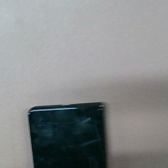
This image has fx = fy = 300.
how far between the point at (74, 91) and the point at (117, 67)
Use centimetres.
~4.6 cm
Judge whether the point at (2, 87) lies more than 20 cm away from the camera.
yes
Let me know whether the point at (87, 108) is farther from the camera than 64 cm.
no
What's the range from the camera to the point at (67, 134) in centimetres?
~27.4 cm
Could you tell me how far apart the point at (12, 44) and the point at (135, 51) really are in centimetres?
~11.4 cm
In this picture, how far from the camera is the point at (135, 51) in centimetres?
~27.3 cm
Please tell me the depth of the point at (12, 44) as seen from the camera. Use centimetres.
~28.0 cm
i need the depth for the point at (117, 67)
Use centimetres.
~27.6 cm
